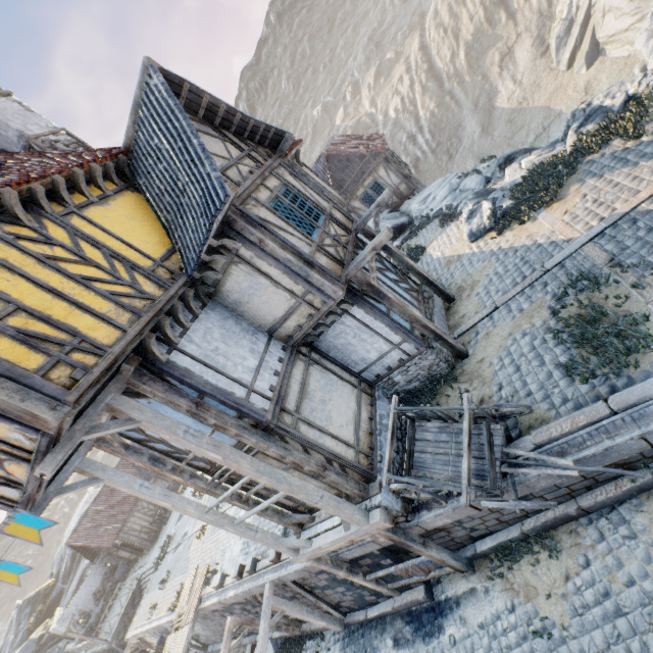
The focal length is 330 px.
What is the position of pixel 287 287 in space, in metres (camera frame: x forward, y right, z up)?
(7.52, -0.91, 0.91)

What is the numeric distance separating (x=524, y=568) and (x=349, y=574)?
442 cm

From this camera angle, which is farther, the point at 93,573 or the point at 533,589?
the point at 93,573

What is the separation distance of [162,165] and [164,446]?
6485mm

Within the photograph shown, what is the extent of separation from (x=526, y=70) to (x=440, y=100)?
1105cm

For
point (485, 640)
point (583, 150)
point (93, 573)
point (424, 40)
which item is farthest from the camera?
point (424, 40)

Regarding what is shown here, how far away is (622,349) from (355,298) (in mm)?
5140

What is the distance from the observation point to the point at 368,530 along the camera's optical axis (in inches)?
283

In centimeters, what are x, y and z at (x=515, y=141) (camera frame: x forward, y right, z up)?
(3203, 1857, 1817)

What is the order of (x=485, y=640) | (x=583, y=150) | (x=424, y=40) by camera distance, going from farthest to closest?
(x=424, y=40) > (x=583, y=150) > (x=485, y=640)

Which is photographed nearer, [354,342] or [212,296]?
[212,296]

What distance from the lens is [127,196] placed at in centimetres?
769

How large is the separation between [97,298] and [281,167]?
6087 mm

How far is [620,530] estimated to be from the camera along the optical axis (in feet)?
19.2

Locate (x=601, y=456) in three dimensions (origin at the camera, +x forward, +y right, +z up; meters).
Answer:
(5.25, 4.42, -2.09)

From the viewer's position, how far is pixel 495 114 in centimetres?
3534

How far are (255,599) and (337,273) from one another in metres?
12.6

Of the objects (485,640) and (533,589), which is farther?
(485,640)

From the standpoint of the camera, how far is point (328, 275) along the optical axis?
7477 millimetres

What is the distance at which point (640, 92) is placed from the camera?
881 cm

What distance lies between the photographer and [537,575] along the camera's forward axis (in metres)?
6.79

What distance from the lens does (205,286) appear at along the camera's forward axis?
7.76 m

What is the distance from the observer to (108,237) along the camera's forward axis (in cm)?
658
